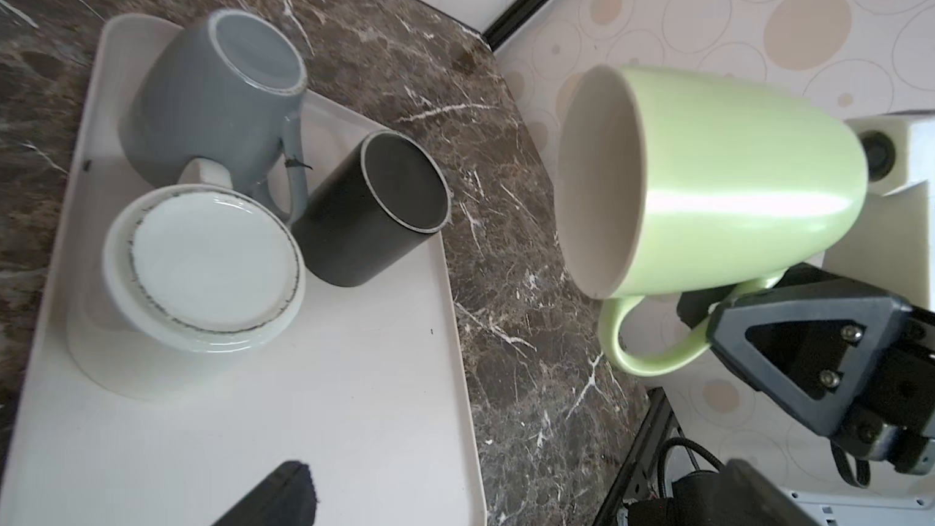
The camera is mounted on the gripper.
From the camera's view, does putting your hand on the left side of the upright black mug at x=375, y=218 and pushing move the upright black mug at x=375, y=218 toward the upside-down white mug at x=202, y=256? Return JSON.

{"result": "no"}

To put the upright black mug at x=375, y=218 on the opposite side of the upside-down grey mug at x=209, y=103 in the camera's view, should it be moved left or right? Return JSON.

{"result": "left"}

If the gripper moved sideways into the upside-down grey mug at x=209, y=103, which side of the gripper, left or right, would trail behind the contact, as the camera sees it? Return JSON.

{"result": "right"}

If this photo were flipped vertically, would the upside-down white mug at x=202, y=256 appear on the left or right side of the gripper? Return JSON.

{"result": "left"}

